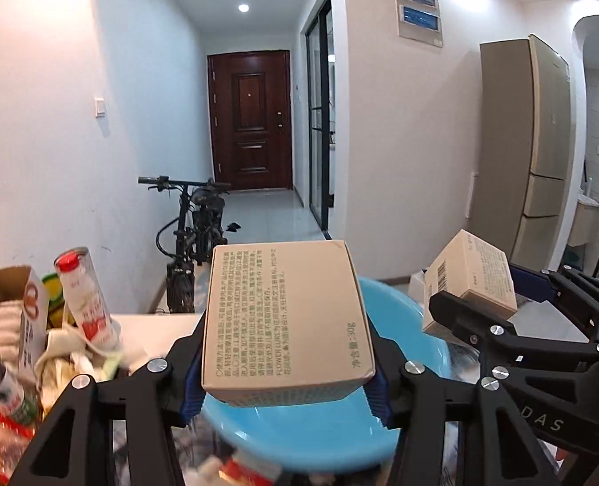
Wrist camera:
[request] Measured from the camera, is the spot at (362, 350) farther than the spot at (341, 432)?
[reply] no
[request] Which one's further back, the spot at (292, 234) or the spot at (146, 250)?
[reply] The spot at (292, 234), it's more distant.
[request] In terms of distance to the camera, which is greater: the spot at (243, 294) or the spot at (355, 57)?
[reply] That's the spot at (355, 57).
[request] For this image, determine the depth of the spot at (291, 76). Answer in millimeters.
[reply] Roughly 3321 mm.
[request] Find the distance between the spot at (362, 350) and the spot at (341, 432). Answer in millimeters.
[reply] 295 mm or so.
